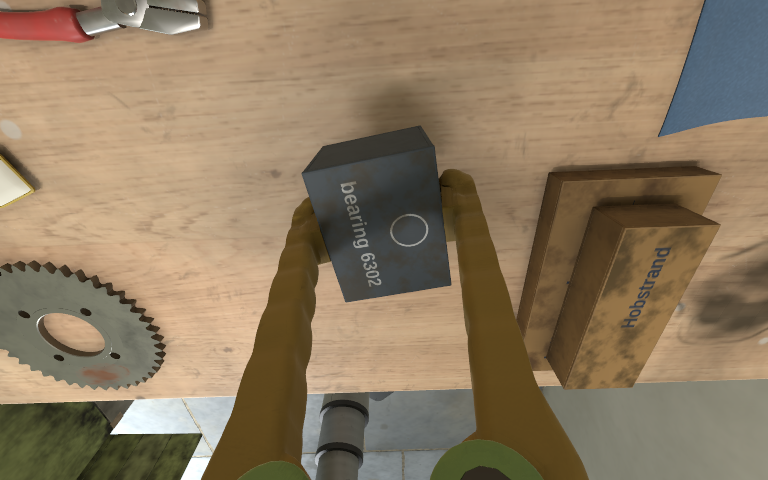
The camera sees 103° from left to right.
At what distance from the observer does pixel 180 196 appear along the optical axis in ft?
0.800

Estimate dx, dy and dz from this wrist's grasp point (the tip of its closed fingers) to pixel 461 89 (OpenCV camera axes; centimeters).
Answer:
(5.2, -8.2, 3.6)

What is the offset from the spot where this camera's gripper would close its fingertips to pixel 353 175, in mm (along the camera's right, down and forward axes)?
(-13, -7, -46)

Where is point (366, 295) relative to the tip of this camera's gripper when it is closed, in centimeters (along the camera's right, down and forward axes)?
(-0.9, 4.8, -1.5)

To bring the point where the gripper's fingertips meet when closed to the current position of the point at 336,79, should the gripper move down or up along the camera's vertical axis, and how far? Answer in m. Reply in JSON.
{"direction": "up", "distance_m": 0.087}

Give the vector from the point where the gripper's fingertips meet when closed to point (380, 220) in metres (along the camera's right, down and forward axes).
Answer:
(-0.002, 0.011, -0.036)

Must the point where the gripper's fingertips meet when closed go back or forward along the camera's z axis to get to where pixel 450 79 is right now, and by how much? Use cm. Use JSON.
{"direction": "forward", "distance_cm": 3.3}

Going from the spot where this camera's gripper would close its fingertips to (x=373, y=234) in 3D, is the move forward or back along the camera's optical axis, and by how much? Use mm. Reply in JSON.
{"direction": "back", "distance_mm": 32}

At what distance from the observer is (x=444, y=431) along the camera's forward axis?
1.937m

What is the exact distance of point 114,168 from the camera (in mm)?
233

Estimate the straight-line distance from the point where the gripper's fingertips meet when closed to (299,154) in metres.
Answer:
0.095

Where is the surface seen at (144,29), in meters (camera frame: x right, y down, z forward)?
(-0.140, -0.123, 0.180)

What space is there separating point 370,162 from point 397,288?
6.5 centimetres

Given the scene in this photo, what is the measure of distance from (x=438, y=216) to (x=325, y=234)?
2.01 inches

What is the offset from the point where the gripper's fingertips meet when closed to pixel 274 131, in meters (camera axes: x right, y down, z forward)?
(-0.078, -0.058, 0.048)

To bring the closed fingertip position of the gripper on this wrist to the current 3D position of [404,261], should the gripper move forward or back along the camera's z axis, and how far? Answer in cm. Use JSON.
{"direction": "back", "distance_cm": 2.5}

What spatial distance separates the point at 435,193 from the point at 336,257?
0.054m

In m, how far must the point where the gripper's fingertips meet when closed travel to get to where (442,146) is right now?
0.084

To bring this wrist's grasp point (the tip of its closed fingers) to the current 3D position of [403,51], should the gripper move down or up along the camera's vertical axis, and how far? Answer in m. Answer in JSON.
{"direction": "up", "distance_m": 0.101}

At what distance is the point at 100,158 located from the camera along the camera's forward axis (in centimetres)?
22.9
